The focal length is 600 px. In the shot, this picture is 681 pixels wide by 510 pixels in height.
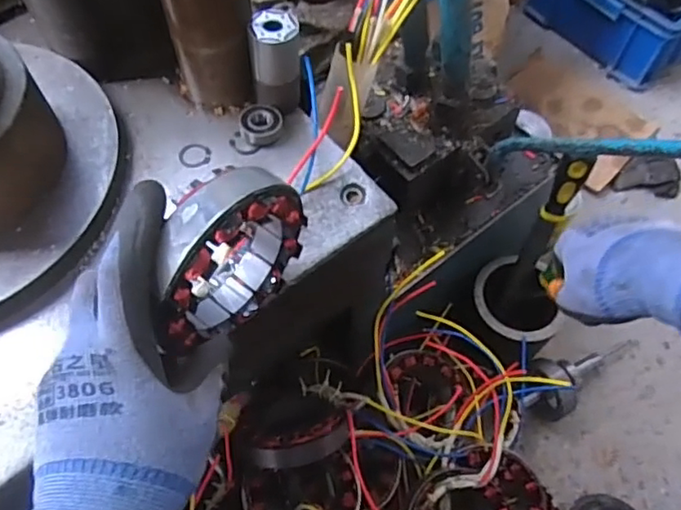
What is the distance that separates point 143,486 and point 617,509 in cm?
65.2

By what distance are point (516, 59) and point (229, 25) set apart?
838 millimetres

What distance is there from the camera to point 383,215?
0.444 m

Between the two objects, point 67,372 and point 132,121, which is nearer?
point 67,372

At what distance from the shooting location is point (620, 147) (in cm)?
41.9

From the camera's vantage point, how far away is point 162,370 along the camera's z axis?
0.310 meters

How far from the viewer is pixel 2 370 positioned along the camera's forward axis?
1.269 feet

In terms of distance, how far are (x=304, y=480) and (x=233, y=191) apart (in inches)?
17.55

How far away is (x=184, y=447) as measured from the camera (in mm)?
290

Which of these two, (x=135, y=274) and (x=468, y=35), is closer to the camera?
(x=135, y=274)

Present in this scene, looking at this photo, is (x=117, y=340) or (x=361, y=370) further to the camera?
(x=361, y=370)

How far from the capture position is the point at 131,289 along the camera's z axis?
28.9 cm

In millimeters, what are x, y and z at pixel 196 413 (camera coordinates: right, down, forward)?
(-73, 80, 302)

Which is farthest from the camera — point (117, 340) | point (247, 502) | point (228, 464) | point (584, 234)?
point (228, 464)

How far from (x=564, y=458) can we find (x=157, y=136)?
2.138 ft

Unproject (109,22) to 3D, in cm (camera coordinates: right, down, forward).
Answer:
(-17.5, -17.6, 44.4)

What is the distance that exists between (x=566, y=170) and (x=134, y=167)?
0.417 metres

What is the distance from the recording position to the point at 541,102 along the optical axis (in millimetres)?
1084

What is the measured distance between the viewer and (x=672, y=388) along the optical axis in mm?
842

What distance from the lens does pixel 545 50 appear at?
3.718ft

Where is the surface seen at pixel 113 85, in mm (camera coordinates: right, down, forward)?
(-193, -144, 499)

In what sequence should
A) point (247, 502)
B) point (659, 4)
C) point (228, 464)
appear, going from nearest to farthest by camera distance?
point (247, 502)
point (228, 464)
point (659, 4)

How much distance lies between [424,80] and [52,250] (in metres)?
0.390
